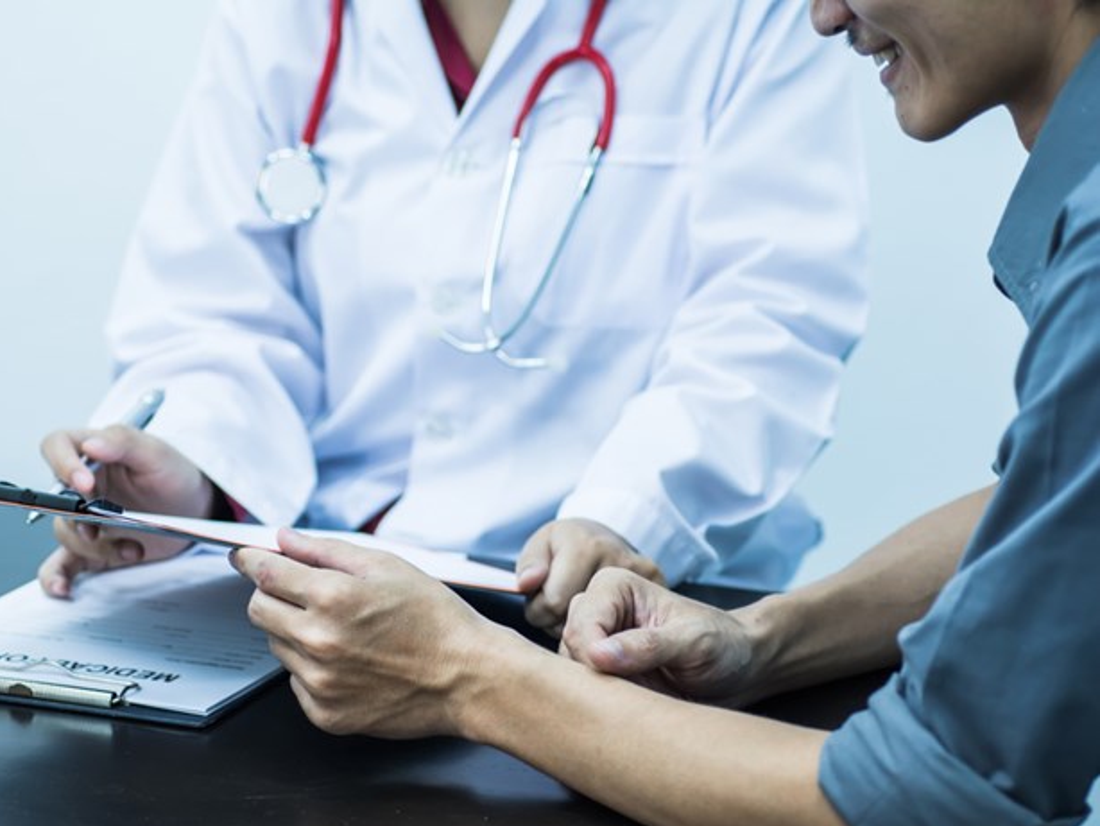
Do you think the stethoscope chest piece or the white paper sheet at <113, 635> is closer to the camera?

white paper sheet

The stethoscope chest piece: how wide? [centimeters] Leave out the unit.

4.5

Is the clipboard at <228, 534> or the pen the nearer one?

clipboard

